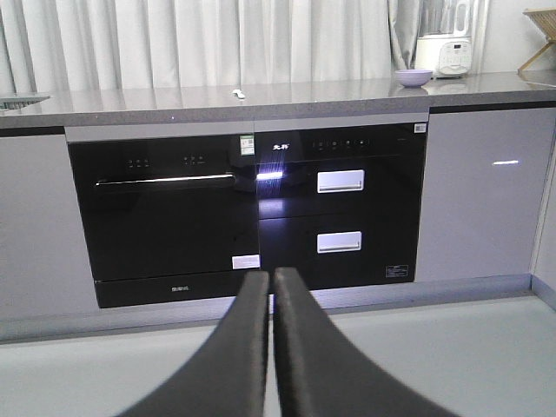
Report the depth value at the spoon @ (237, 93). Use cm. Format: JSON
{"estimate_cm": 161.0}
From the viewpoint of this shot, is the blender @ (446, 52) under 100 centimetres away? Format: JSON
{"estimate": false}
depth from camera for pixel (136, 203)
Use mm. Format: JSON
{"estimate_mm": 1451}
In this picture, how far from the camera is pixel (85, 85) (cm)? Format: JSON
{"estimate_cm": 195.4}
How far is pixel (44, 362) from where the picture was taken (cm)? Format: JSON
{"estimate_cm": 148.6}
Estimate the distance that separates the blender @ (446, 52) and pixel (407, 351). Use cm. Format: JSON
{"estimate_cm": 118.5}
